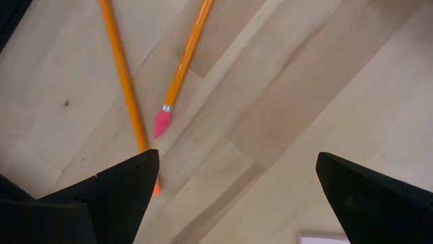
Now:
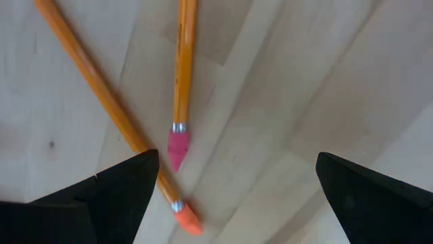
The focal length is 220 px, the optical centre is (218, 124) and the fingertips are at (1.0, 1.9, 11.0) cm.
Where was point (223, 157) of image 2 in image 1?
[189, 137]
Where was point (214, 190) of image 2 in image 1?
[177, 161]
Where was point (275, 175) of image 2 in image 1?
[218, 156]
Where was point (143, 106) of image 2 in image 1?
[146, 89]
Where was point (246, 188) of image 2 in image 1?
[198, 164]
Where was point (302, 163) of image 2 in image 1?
[237, 150]
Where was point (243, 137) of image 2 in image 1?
[205, 125]
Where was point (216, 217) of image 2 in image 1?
[172, 185]
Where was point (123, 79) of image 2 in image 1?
[140, 69]
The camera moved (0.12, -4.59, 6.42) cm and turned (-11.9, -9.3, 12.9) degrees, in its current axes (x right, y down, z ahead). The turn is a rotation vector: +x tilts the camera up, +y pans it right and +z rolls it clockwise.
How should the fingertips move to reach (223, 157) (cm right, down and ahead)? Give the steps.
Same point in image 1: (189, 137)
Lens distortion: small
With the camera's turn undone = (189, 137) rotated by (11.9, 9.3, -12.9) degrees = (223, 94)
Shift in y = 94 − 157 = -63 px
Pixels from centre = 94 − 124 = -30 px
Depth = (focal length × move down − pixels from centre × move ahead) / shift = (220 × (-4.59) − (-30) × 6.42) / (-63) = (-1009.8 − (-192.6)) / (-63) = -817.2 / (-63) = 13.0 cm
Right of the camera = (x − centre x) × depth / focal length = (223 − 218) × 13.0 / 220 = 0.3 cm
Down from the camera = (y − centre y) × depth / focal length = (157 − 124) × 13.0 / 220 = 1.9 cm
Offset = (right, down, depth) − fingertips = (0.3, 1.9, 13.0) − (1.0, 1.9, 11.0) = (-0.7, 0.0, 2.0) cm
Is that point where the fingertips would close? no
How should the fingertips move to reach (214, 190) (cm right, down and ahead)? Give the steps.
Same point in image 1: (177, 161)
Lens distortion: small
With the camera's turn undone = (177, 161) rotated by (11.9, 9.3, -12.9) degrees = (217, 119)
Shift in y = 119 − 190 = -71 px
Pixels from centre = 119 − 124 = -5 px
Depth = (focal length × move down − pixels from centre × move ahead) / shift = (220 × (-4.59) − (-5) × 6.42) / (-71) = (-1009.8 − (-32.1)) / (-71) = -977.7 / (-71) = 13.8 cm
Right of the camera = (x − centre x) × depth / focal length = (214 − 218) × 13.8 / 220 = -0.3 cm
Down from the camera = (y − centre y) × depth / focal length = (190 − 124) × 13.8 / 220 = 4.1 cm
Offset = (right, down, depth) − fingertips = (-0.3, 4.1, 13.8) − (1.0, 1.9, 11.0) = (-1.3, 2.2, 2.8) cm
Is that point where the fingertips would close? no
